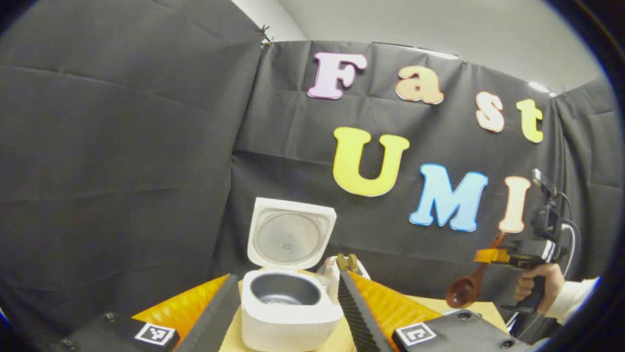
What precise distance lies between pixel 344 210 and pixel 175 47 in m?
1.17

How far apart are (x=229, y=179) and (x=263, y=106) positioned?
53.3cm

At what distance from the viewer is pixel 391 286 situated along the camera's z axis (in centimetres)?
99.8

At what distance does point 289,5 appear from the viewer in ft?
8.06

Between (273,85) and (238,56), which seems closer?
(238,56)

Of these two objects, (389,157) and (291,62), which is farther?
(291,62)

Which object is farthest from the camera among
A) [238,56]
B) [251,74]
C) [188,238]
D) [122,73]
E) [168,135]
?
[251,74]

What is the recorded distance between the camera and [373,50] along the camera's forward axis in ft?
3.76

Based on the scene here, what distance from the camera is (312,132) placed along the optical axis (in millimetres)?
1166

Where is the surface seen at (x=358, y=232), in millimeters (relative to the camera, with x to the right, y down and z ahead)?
(231, 311, 1062)

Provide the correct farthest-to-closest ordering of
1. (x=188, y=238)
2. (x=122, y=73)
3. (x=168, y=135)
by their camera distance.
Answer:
(x=188, y=238) → (x=168, y=135) → (x=122, y=73)

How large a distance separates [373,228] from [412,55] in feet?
3.69

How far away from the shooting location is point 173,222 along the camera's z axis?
2.828ft

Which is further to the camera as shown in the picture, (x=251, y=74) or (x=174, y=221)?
(x=251, y=74)

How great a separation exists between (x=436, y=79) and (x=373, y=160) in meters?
0.66

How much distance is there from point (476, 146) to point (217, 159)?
4.466ft

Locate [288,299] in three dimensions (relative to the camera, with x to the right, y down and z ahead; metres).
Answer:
(-0.070, 0.473, 0.662)

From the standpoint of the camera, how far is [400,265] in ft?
3.27

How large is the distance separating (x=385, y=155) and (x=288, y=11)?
128.53 inches

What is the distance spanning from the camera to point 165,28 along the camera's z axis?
0.60 m

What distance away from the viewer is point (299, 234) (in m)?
0.70

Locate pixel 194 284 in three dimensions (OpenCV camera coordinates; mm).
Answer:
(-627, 682, 981)

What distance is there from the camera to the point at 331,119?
1154 millimetres
